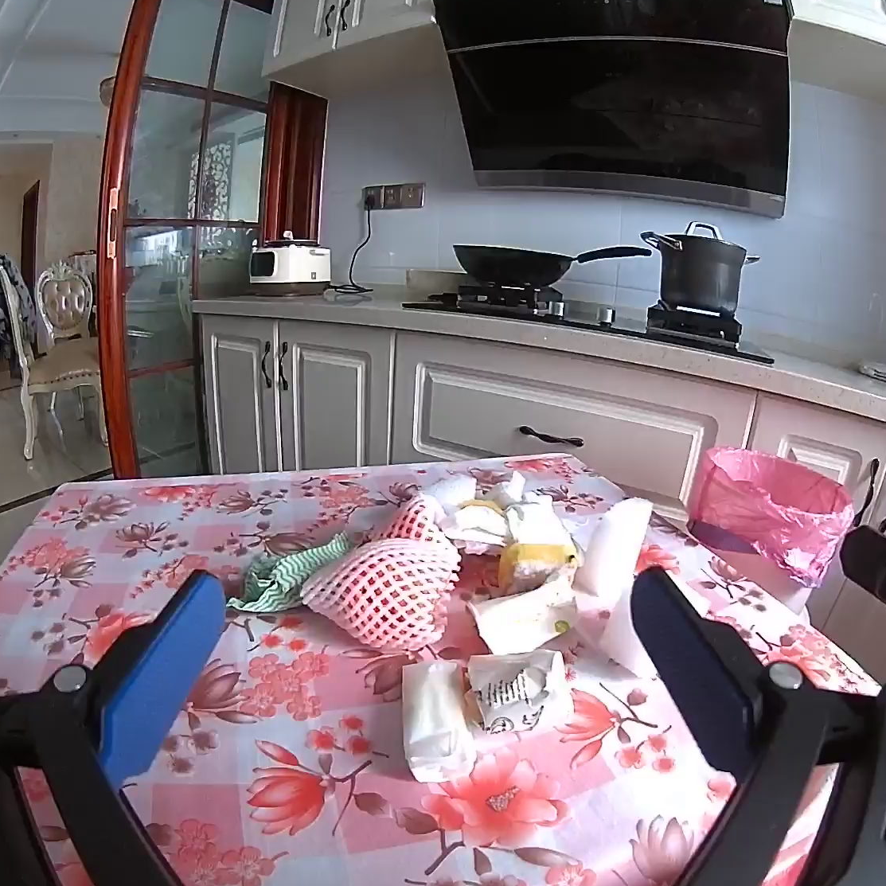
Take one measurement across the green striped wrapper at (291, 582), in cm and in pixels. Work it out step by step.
True size ~ 4.1 cm
Opposite edges: (284, 555), (298, 604)
Size in pixels = sqrt((298 - 284)**2 + (604 - 555)**2) = 51 px
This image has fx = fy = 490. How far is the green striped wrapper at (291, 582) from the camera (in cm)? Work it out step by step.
Depth = focal length * true size / size in pixels = 490 * 4.1 / 51 = 39.4 cm
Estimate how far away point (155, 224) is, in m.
1.335
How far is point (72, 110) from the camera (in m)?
3.027
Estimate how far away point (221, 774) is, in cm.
22.8
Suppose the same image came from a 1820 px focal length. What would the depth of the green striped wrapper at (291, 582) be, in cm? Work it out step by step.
Depth = focal length * true size / size in pixels = 1820 * 4.1 / 51 = 146.3 cm
